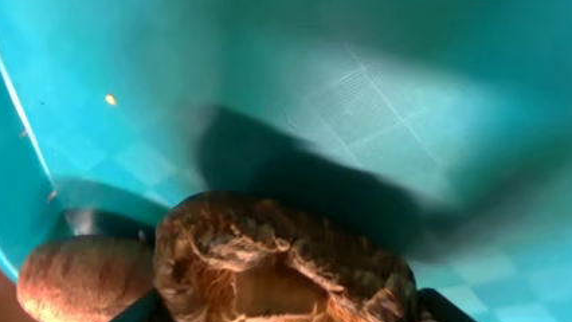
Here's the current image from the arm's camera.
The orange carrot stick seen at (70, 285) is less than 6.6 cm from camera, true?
No
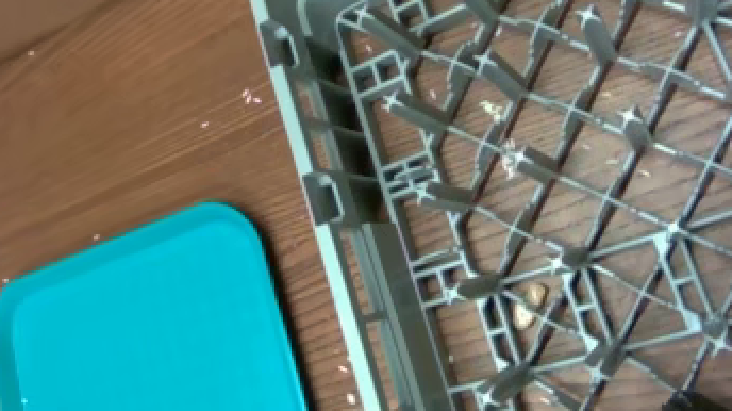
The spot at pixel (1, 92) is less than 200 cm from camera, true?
Yes
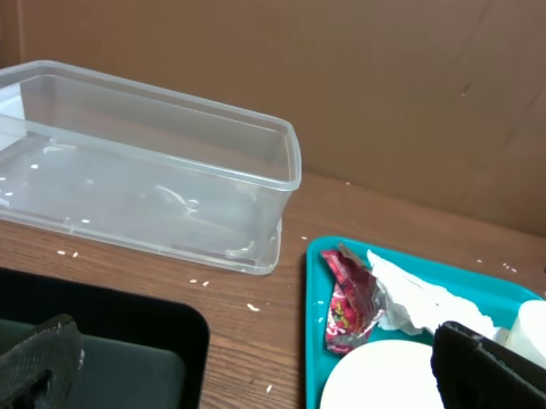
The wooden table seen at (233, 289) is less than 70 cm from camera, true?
Yes
